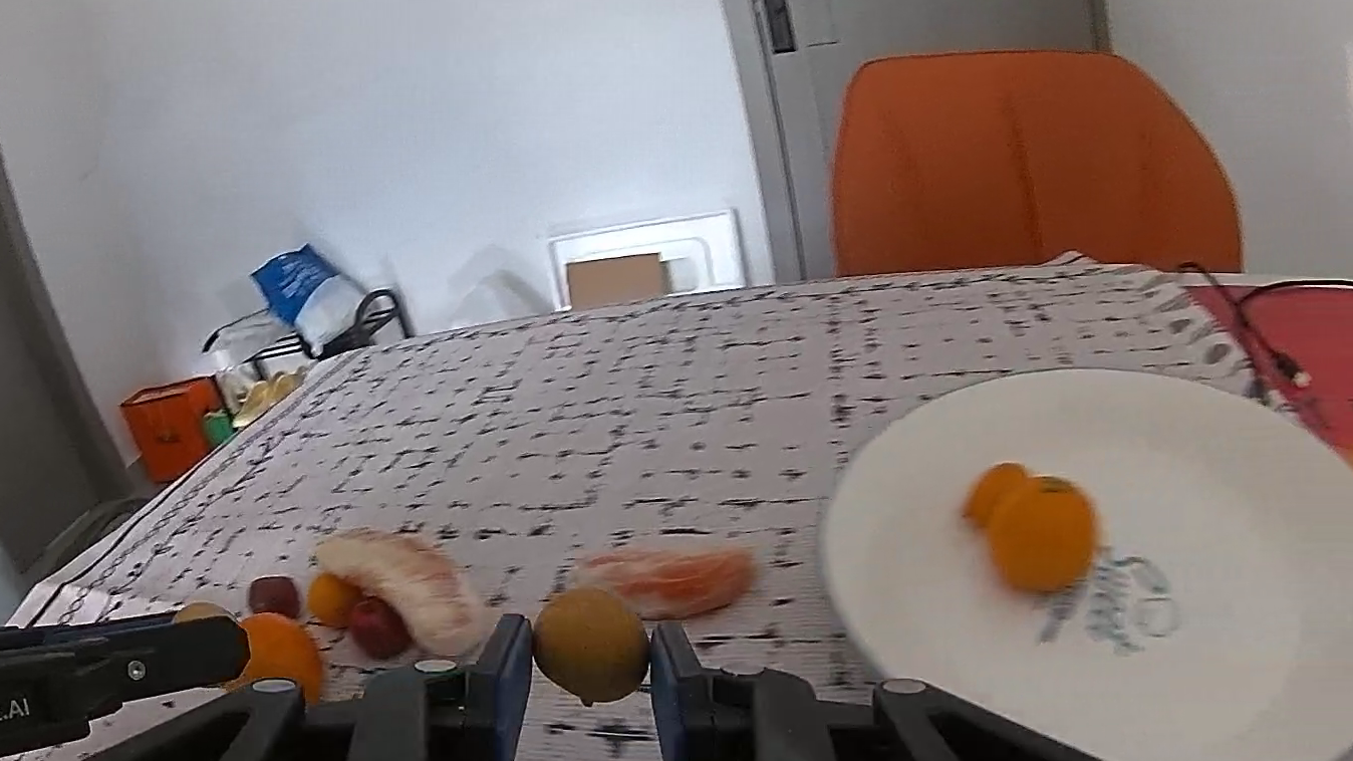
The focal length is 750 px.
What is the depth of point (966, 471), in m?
0.255
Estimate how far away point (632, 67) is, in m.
1.549
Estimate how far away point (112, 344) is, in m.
2.393
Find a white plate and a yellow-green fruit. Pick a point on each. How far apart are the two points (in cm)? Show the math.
White plate: pixel (1213, 661), depth ≈ 16.3 cm
Yellow-green fruit: pixel (588, 638), depth ≈ 13.1 cm
Offset in the image plane ≈ 19.0 cm
Depth offset = 16.3 − 13.1 = 3.2 cm
Distance = √(offset in the image plane² + depth offset²) = √(19.0² + 3.2²) = 19.3 cm
